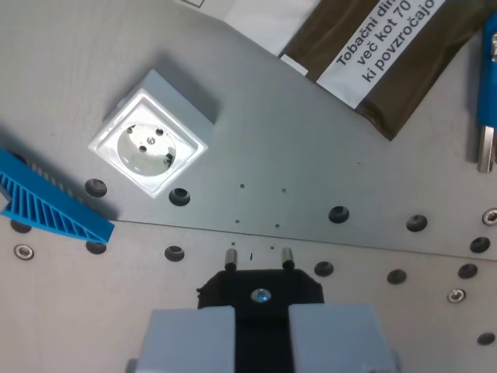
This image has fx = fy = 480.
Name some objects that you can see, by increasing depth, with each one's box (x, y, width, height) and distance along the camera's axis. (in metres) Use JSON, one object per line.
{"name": "white paper", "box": [317, 0, 128, 109], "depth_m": 0.329}
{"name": "white paper", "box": [224, 0, 95, 55], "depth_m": 0.332}
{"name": "brown tobacco pouch", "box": [280, 0, 217, 140], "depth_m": 0.335}
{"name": "white power socket", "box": [89, 70, 125, 127], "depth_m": 0.343}
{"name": "white paper", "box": [280, 54, 28, 21], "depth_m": 0.347}
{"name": "blue plastic part", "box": [0, 150, 114, 94], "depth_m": 0.366}

